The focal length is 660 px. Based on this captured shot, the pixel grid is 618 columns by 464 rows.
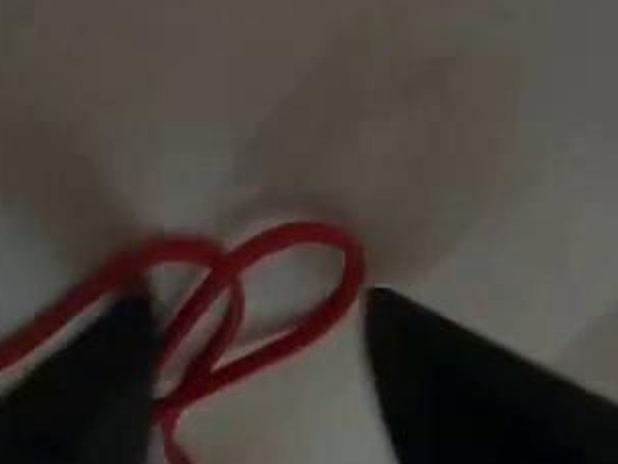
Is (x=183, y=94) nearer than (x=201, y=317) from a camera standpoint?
Yes

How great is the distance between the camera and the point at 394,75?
0.10 metres

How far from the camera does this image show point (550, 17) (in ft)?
0.32

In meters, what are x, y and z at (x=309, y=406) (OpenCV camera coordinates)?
(-0.001, 0.035, 0.134)

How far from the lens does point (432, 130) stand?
0.339 feet

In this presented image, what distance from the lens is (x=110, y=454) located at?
0.263 ft

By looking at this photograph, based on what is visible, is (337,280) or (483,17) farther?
(337,280)

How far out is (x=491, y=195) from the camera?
0.378 ft

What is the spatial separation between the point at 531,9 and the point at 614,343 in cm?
8.5

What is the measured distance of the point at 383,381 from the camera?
0.340 feet

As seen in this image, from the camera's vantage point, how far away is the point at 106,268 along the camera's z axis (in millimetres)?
99

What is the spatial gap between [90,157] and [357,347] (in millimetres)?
65

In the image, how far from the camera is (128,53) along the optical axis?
0.08m

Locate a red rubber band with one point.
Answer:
[199,296]

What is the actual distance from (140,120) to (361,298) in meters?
0.05

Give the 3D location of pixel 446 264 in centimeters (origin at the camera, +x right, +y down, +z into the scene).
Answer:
(2.4, 0.6, 12.2)

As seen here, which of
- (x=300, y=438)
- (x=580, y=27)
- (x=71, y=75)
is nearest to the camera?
(x=71, y=75)

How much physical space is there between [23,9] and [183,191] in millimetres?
34
